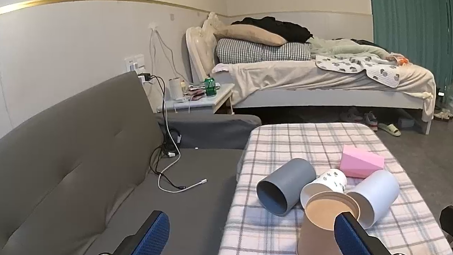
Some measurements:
**farther from camera: the grey sofa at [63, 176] or the grey cup at [284, 185]? Answer in JSON.**
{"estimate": "grey sofa"}

**farther from camera: the pale blue cup at [374, 198] or the tan cup at [321, 240]? Answer in JSON.**
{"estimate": "pale blue cup"}

**farther from camera: the pink cup at [360, 160] or the white patterned cup at [325, 183]? Answer in JSON.**
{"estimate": "pink cup"}

**Can you estimate how far the pink cup at [360, 160] is from the white patterned cup at [325, 183], in m? Answer in JSON.**
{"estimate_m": 0.14}

**How long is the grey cup at [284, 185] in actual size, in m? Answer in JSON.**
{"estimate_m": 0.12}

**For a two-finger grasp, how wide is the grey cup at [284, 185], in m? Answer in JSON.**
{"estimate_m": 0.06}

